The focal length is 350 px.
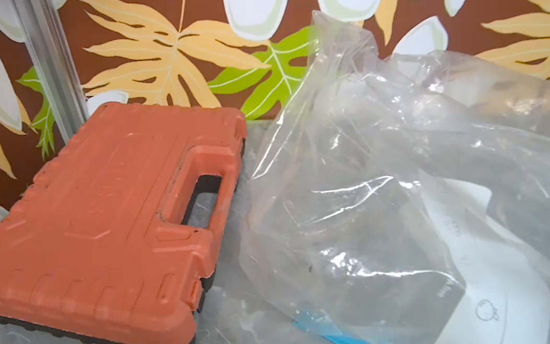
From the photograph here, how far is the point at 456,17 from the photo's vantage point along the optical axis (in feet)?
1.620

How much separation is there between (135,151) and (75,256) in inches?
5.14

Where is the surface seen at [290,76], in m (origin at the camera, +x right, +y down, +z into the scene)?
(0.015, -0.121, 0.515)

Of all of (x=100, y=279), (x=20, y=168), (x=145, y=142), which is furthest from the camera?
(x=20, y=168)

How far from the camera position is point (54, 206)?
28.0 centimetres

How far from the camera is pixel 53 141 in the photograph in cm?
46.3

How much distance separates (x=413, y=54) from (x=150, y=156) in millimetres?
357

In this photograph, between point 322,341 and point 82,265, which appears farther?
point 322,341

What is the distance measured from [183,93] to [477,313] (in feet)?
1.435

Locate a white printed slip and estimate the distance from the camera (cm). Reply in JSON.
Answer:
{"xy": [490, 299], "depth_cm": 18.8}

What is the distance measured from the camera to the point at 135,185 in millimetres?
306

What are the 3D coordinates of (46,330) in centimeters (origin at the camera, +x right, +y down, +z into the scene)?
(-18.0, 11.6, 23.9)

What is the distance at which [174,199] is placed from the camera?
300 millimetres

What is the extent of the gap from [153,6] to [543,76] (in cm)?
51.3

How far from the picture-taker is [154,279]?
23.5 cm

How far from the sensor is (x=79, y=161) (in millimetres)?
328

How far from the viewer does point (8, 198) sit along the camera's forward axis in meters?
0.358

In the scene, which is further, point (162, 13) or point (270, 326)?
point (162, 13)
